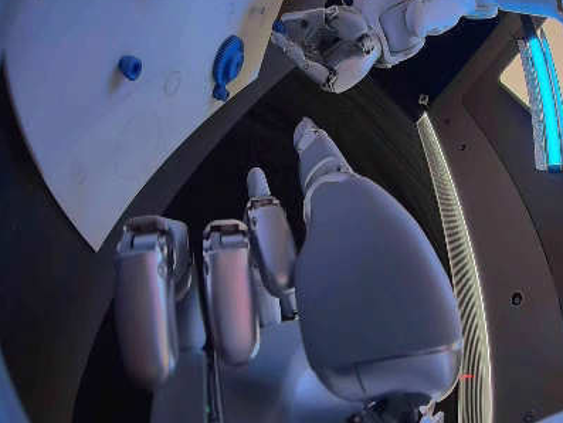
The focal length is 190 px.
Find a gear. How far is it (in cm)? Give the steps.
Position in the image: (229, 60)
Opposite edges: (212, 96), (239, 38)
Apparent span = sqrt((239 - 212)^2 + (96 - 38)^2) = 64 px
Actual span ≈ 7.8 cm
Depth = focal length * actual span / apparent span = 190 * 7.8 / 64 = 23.2 cm
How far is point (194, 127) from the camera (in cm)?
24.7
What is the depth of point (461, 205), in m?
1.734
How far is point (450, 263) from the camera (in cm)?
161.1
